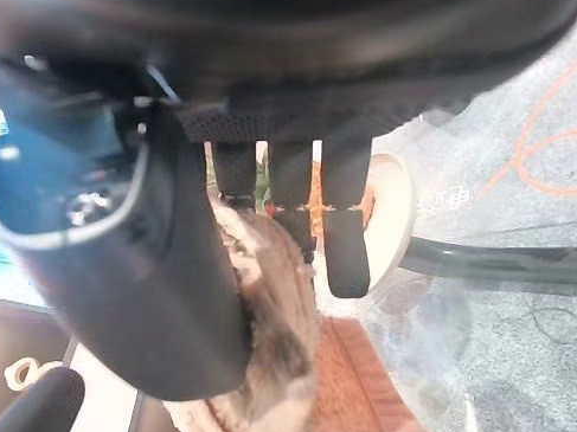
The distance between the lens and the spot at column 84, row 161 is 50mm.
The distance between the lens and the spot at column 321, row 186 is 115mm.
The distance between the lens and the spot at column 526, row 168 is 295mm.
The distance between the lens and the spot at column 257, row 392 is 101mm.
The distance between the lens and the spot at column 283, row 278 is 103mm.
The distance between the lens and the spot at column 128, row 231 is 52mm.
